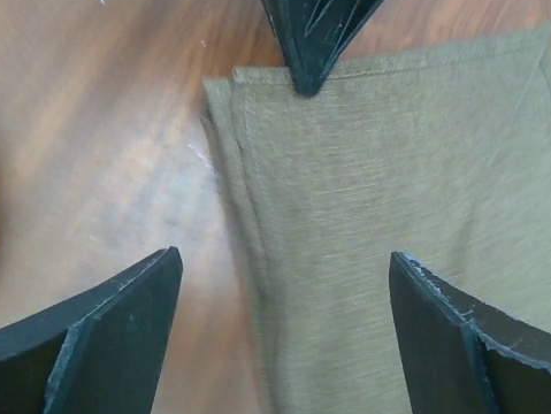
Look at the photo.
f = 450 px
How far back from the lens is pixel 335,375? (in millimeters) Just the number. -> 230
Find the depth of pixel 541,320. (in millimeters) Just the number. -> 259
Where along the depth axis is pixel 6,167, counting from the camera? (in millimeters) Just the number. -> 222
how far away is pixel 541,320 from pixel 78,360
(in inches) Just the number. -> 10.4
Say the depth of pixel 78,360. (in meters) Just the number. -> 0.087
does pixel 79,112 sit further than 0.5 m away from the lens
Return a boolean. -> false
